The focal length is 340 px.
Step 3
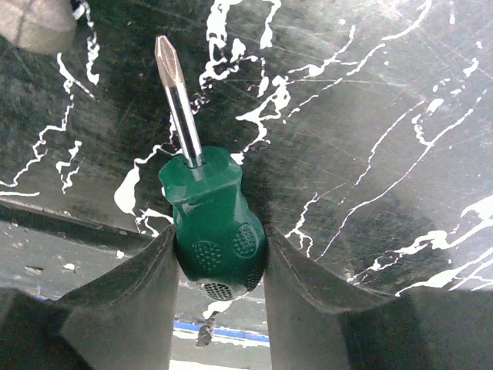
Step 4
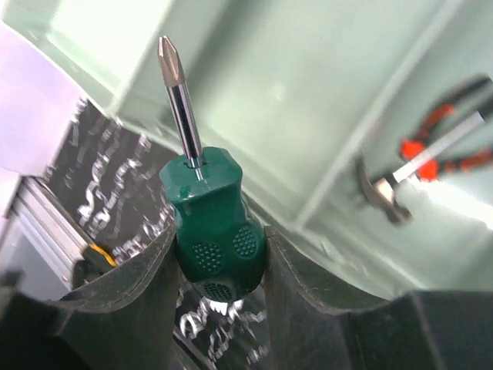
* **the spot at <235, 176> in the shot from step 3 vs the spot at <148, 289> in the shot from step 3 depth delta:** 1.3 in
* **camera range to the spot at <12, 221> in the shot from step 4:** 24.4 in
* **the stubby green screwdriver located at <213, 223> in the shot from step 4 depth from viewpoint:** 4.3 in
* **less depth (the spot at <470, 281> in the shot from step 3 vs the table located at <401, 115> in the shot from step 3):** The table located at <401, 115> in the shot from step 3
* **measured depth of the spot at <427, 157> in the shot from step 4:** 12.5 in
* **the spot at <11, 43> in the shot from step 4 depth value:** 17.8 in
